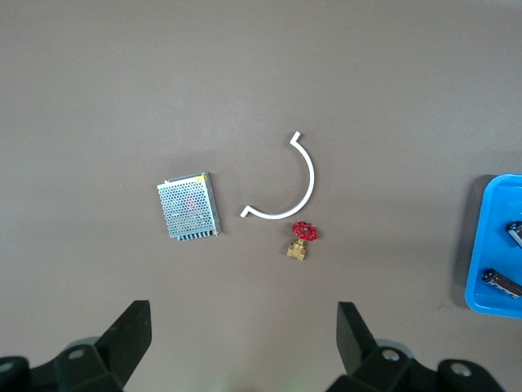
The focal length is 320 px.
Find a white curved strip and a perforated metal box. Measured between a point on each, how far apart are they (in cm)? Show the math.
White curved strip: pixel (294, 143), depth ≈ 59.9 cm
Perforated metal box: pixel (185, 196), depth ≈ 62.6 cm
Gap across the image ≈ 23.6 cm
Depth gap = 62.6 − 59.9 = 2.7 cm
Distance = √(gap across the image² + depth gap²) = √(23.6² + 2.7²) = 23.8 cm
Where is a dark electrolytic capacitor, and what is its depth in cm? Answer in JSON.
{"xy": [492, 277], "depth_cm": 57.5}
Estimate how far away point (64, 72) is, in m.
0.655
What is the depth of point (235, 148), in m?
0.634
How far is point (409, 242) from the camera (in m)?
0.617
